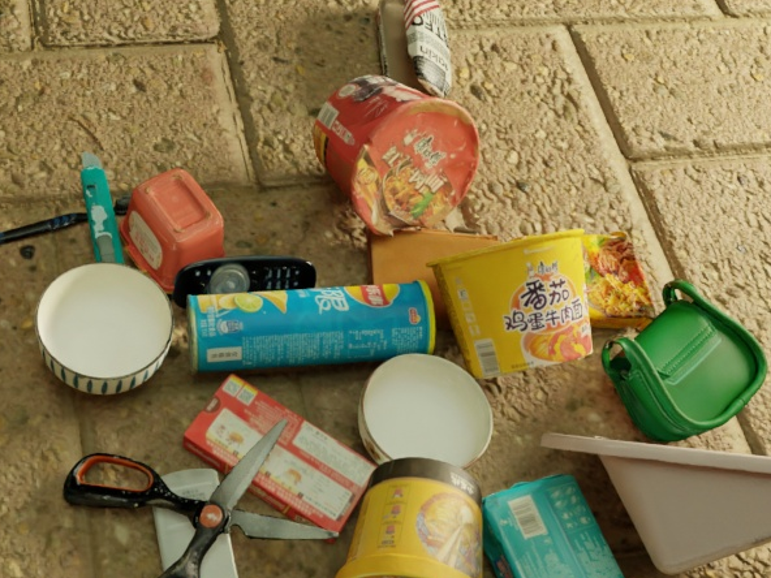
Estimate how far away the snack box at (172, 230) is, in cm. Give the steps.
Edge pixels: (162, 172), (219, 257)
True size: about 9.3 cm
Apparent size = sqrt((219 - 162)^2 + (257 - 172)^2) = 102 px
Focal length: about 1200 px
Depth = focal length * true size / apparent size = 1200 * 9.3 / 102 = 109.4 cm
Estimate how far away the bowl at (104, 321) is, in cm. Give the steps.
Edge pixels: (35, 328), (173, 328)
True size: about 11.9 cm
Apparent size = 173 - 35 = 138 px
Depth = focal length * true size / apparent size = 1200 * 11.9 / 138 = 103.5 cm
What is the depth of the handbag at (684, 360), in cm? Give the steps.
Edge pixels: (634, 425), (739, 323)
True size: about 13.2 cm
Apparent size = sqrt((739 - 634)^2 + (425 - 323)^2) = 146 px
Depth = focal length * true size / apparent size = 1200 * 13.2 / 146 = 108.5 cm
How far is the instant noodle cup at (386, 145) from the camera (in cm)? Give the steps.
Edge pixels: (315, 152), (479, 152)
True size: about 15.5 cm
Apparent size = 479 - 315 = 164 px
Depth = focal length * true size / apparent size = 1200 * 15.5 / 164 = 113.4 cm
